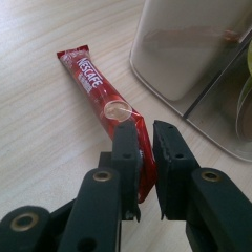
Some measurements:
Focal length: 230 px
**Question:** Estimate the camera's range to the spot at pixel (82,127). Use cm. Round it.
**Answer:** 16 cm.

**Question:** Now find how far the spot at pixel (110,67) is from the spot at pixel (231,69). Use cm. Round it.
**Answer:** 10 cm.

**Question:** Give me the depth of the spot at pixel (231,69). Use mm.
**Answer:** 138 mm.

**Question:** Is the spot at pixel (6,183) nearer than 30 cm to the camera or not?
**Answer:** Yes.

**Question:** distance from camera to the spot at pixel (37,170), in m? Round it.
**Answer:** 0.14 m.

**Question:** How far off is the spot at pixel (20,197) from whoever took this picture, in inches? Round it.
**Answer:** 5 in.

